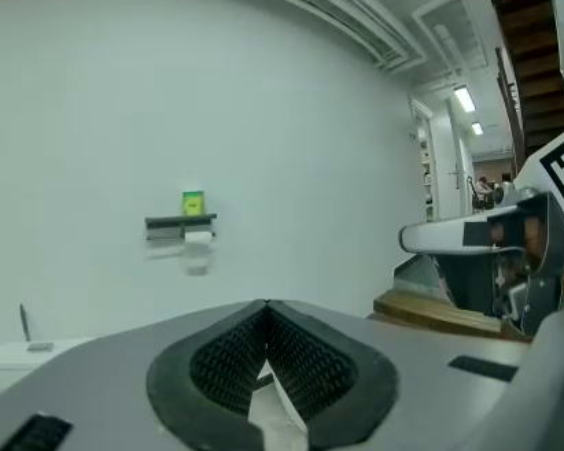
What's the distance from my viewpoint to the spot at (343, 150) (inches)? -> 56.6
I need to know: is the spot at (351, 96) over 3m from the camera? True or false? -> False
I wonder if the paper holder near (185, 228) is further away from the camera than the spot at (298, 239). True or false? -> False
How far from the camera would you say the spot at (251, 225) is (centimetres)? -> 105.1
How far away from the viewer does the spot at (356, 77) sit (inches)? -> 61.0
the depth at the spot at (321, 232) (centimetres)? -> 133.8
